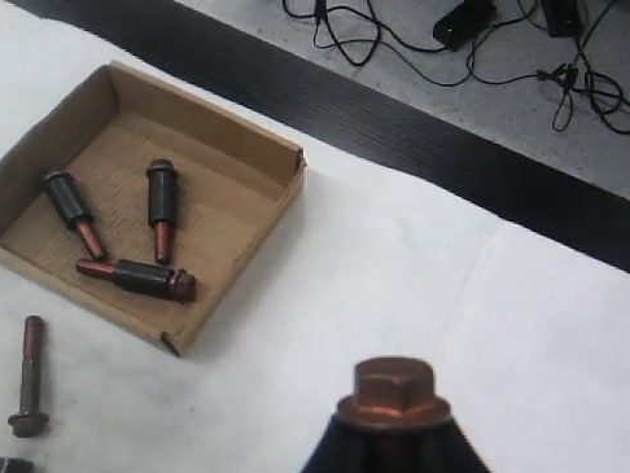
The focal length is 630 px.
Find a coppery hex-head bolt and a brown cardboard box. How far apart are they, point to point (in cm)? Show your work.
Coppery hex-head bolt: at (392, 390), depth ≈ 10.7 cm
Brown cardboard box: at (217, 182), depth ≈ 45.1 cm
Gap in the image plane ≈ 15.3 cm
Depth gap = 45.1 - 10.7 = 34.4 cm
Distance = √(gap in the image plane² + depth gap²) = √(15.3² + 34.4²) = 37.6 cm
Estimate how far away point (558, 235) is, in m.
0.460
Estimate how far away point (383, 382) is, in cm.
10.8
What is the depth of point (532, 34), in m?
1.634
